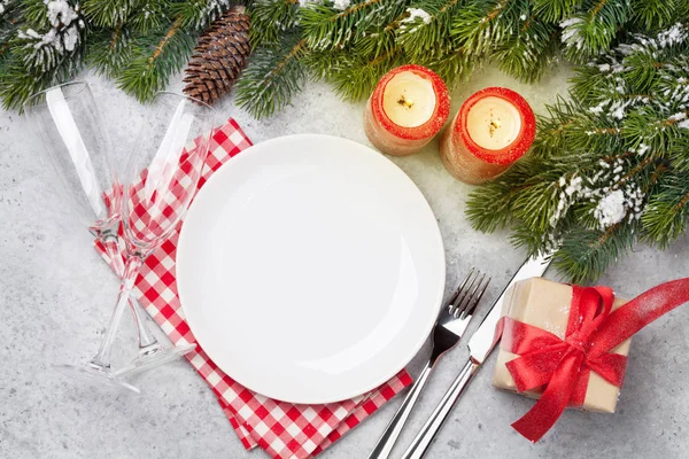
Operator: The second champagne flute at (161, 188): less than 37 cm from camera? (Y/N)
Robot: N.
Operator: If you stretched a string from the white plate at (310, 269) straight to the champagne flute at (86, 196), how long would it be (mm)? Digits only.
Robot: 186
